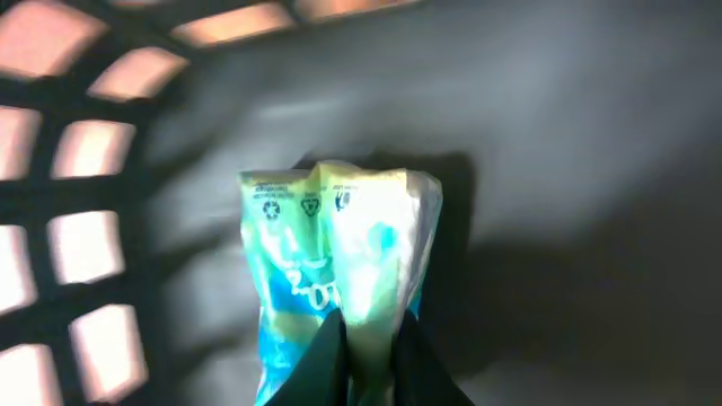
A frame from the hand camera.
Does pixel (x=668, y=139) sit beyond the 4cm mark from the camera?
yes
For this image, determine the depth of pixel (x=325, y=113). In centimetres, please. No need to be exact.
roughly 10cm
What's the camera's distance to pixel (x=204, y=176)? In centimetres, please. No need to be exact.
roughly 11cm
What's the z-distance of pixel (x=608, y=261) from the camera? In centimetres, please. No need to be exact.
roughly 10cm
Where along the depth axis is pixel (x=176, y=185), counting from the camera? In centimetres, please. No need to be exact.
roughly 11cm
